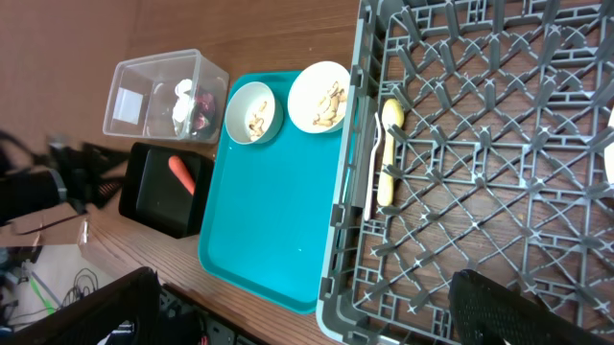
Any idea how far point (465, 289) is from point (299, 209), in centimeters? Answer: Around 45.7 centimeters, point to point.
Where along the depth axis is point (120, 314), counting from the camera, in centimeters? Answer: Estimated at 7.6 centimeters.
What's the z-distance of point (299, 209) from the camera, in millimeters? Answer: Close to 539 millimeters.
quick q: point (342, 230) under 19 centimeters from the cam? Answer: no
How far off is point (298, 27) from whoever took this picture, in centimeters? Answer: 61.2 centimeters, roughly.
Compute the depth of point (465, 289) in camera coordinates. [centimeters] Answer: Depth: 8.7 centimeters.
